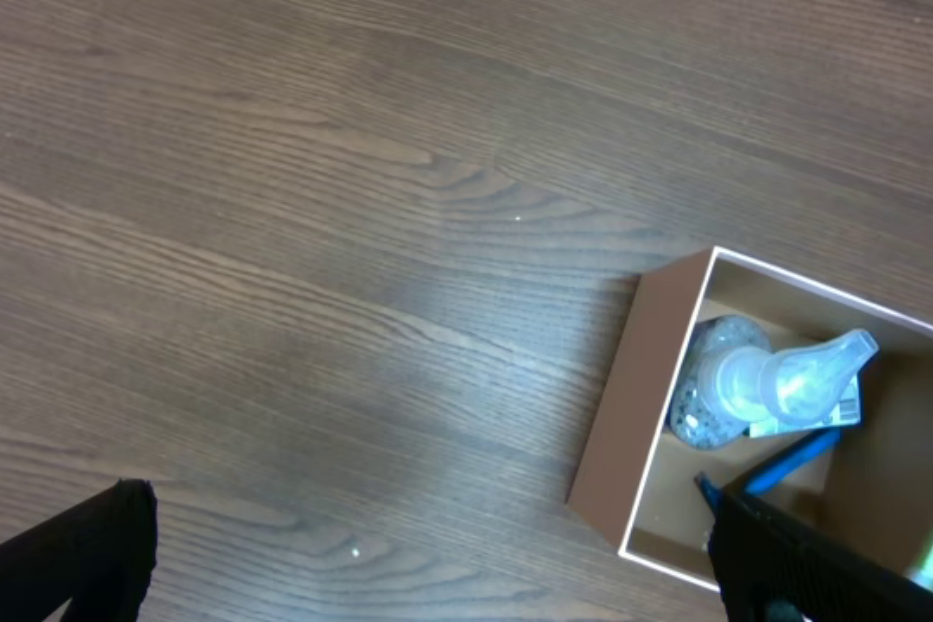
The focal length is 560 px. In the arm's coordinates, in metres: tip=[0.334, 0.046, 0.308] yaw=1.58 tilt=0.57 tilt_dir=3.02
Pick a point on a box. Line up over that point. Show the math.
Box: pixel (875, 493)
Where the gripper would land: (403, 404)
Offset right in the image ≈ 0.318 m
Offset up in the image ≈ -0.057 m
Image right, in the arm's axes = (cos(yaw), sin(yaw)) = (cos(1.58), sin(1.58)) = (-0.009, 1.000)
Image up, in the arm's axes = (-sin(yaw), cos(yaw)) = (-1.000, -0.009)
Move = offset right * image right + offset up * image up = 0.318 * (-0.009, 1.000) + (-0.057) * (-1.000, -0.009) = (0.054, 0.319) m
New position = tip + move = (0.334, 0.046) + (0.054, 0.319) = (0.388, 0.365) m
Length of the move = sqrt(0.054^2 + 0.319^2) = 0.324 m
Lined up before moving (within 0.02 m)? 0.324 >= 0.02, so no
